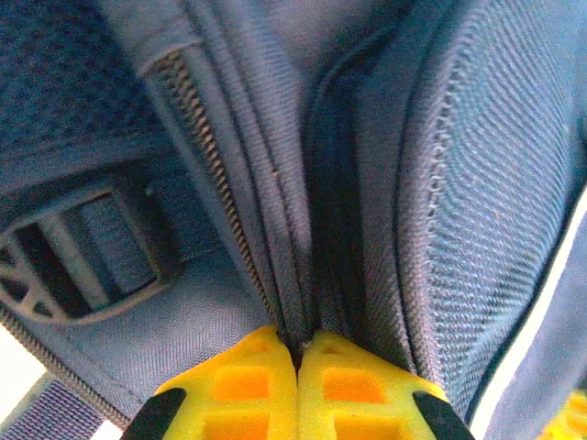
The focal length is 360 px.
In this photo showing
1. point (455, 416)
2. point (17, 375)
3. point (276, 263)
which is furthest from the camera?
point (17, 375)

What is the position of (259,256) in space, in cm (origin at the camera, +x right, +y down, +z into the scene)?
(-0.7, 0.8, 7.5)

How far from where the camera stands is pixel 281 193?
0.073 m

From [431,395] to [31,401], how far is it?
0.139 meters

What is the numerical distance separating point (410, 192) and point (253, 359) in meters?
0.048

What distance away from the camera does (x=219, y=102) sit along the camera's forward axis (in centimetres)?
6.7

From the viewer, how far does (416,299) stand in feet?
0.251

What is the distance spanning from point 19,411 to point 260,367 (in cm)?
11.1

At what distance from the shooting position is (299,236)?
0.251 feet

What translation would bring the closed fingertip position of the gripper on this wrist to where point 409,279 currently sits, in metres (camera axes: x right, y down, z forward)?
(0.023, -0.022, -0.017)

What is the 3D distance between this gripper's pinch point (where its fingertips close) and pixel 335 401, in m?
0.034

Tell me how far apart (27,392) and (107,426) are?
0.034 metres

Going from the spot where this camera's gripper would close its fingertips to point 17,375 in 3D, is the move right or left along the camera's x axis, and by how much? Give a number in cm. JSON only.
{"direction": "left", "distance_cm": 9.8}

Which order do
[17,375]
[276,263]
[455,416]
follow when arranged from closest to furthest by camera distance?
1. [455,416]
2. [276,263]
3. [17,375]

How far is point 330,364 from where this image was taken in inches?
2.81

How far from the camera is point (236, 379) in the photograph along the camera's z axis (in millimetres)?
70

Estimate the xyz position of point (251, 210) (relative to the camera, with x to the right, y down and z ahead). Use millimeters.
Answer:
(-8, -2, 72)

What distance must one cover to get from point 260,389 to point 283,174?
4.2 centimetres

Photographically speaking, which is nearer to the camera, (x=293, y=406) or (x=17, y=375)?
(x=293, y=406)

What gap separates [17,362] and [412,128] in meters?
0.148

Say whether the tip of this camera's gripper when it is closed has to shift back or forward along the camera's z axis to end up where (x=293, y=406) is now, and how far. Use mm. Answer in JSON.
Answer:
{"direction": "back", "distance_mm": 34}

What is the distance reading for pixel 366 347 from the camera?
0.085 m

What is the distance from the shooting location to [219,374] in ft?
0.224

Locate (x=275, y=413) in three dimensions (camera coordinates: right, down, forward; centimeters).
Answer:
(-0.3, 3.1, 5.6)

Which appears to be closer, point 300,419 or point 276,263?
point 300,419

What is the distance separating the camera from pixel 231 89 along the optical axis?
66 millimetres

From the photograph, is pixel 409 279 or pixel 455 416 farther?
pixel 409 279
